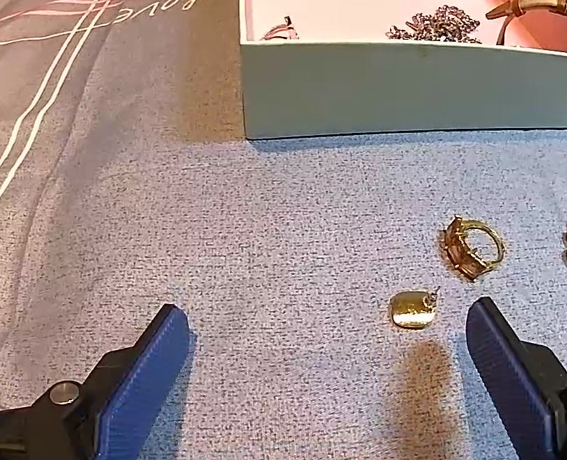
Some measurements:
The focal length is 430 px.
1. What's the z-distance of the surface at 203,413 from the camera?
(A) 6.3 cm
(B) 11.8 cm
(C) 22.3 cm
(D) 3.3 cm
(B)
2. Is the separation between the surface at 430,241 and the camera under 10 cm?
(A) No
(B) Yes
(A)
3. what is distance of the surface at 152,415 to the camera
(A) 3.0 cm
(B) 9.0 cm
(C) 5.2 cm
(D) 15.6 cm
(B)
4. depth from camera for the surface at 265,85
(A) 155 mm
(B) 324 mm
(A)
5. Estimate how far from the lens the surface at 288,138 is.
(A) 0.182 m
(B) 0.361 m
(A)
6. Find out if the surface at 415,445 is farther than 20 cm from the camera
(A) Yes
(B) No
(B)
